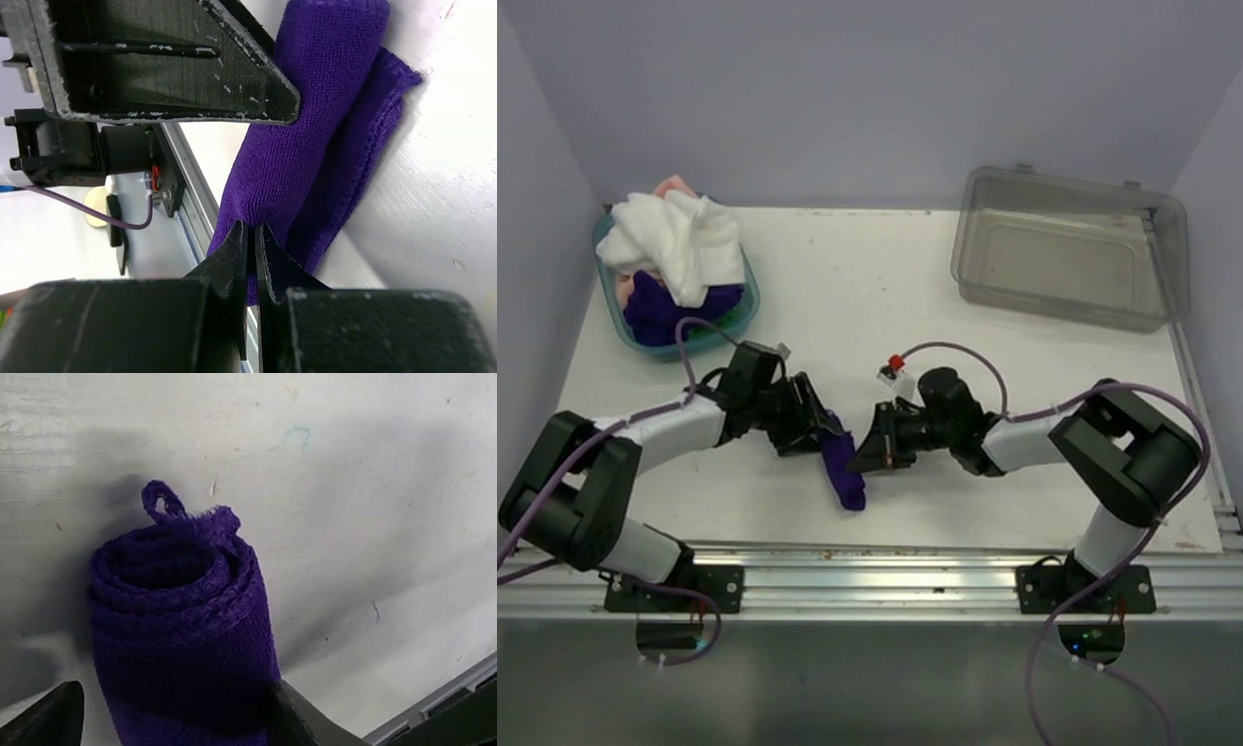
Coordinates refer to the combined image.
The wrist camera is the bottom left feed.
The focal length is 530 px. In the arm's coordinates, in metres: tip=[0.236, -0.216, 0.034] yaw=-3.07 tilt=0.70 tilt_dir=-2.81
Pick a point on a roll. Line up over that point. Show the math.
Roll: pixel (183, 677)
Spot straight below the gripper: (175, 685)
Error right in the picture ≈ -0.008 m
Error up in the picture ≈ 0.022 m
Picture right, in the arm's axes = (cos(yaw), sin(yaw)) = (cos(-3.07), sin(-3.07)) = (-0.997, -0.072)
Picture up, in the arm's axes = (-sin(yaw), cos(yaw)) = (0.072, -0.997)
Move = error right × picture right + error up × picture up = -0.008 × (-0.997, -0.072) + 0.022 × (0.072, -0.997) = (0.010, -0.021) m
Goal = tip + move = (0.236, -0.216) + (0.010, -0.021) = (0.246, -0.237) m
Distance to move = √(0.010² + (-0.021)²) = 0.023 m
Lined up already (within 0.02 m)? 0.023 ≥ 0.02, so no
